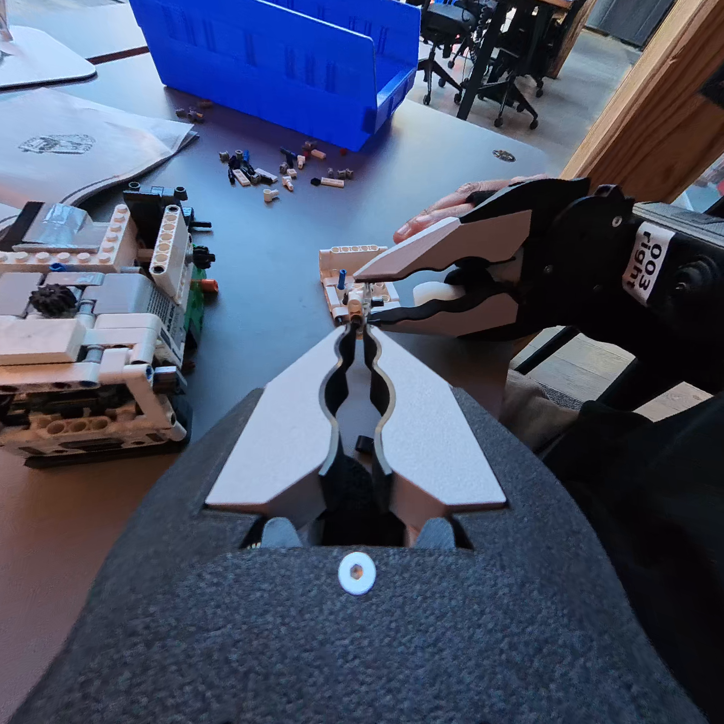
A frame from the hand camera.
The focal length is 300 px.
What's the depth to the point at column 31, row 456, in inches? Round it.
approximately 6 inches
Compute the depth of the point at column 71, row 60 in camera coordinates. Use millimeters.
approximately 371 millimeters
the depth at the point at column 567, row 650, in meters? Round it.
approximately 0.04 meters
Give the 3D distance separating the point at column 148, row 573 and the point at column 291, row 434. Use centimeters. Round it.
approximately 4 centimeters
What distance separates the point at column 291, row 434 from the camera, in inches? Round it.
approximately 3 inches
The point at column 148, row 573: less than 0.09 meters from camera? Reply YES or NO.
YES
